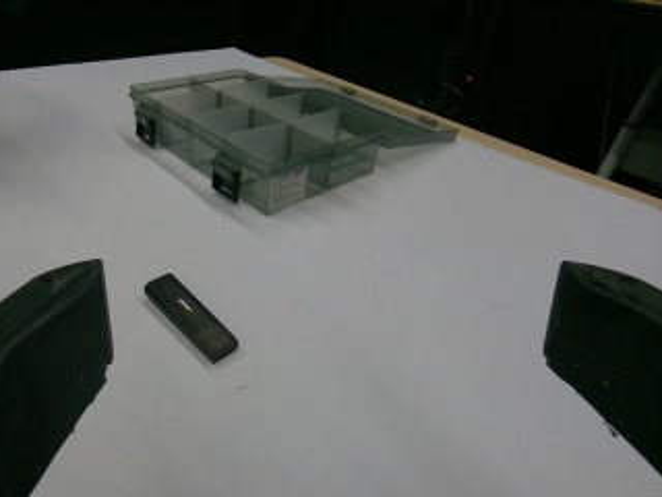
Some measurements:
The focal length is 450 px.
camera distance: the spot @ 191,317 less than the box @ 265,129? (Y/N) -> Y
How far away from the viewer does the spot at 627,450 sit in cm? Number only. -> 21.0
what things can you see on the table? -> an open clear divided case and a small black stick-like object
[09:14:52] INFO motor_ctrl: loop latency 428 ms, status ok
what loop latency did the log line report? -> the log line reported a loop latency of 428 ms.
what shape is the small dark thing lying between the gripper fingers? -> a long rectangle with rounded corners
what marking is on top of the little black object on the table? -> a small white logo or lettering
